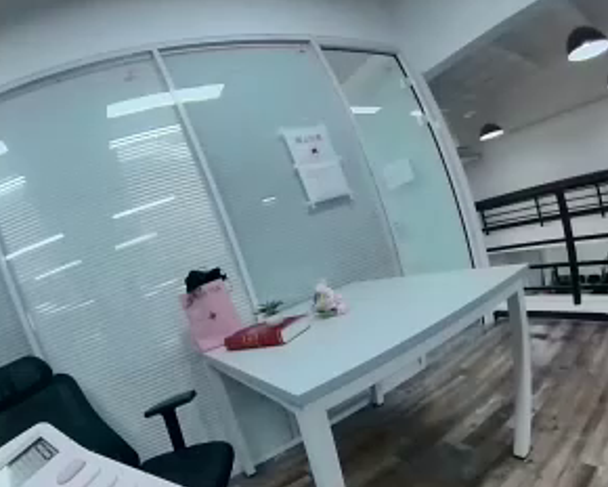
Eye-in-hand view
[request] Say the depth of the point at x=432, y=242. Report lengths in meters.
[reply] 2.61
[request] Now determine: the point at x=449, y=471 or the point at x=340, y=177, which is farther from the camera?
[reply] point at x=340, y=177
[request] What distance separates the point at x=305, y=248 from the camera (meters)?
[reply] 1.93
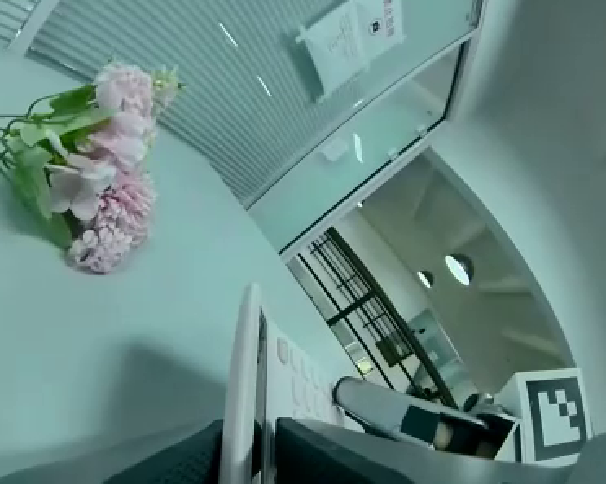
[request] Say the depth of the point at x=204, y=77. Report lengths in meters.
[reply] 0.65
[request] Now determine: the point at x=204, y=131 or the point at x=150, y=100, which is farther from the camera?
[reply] point at x=204, y=131
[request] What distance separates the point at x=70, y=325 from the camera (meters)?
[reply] 0.10
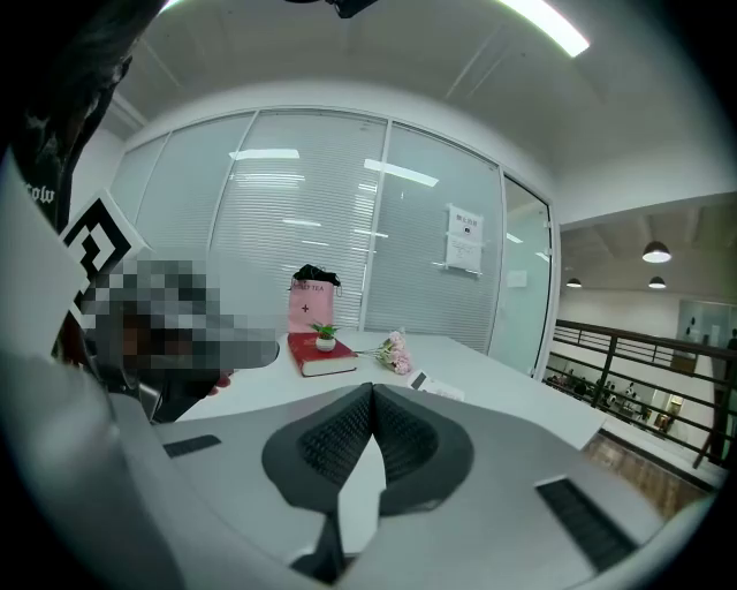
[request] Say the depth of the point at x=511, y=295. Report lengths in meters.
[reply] 1.36
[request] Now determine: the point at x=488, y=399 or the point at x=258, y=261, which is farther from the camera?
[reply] point at x=258, y=261
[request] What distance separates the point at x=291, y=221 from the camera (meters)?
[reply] 1.01
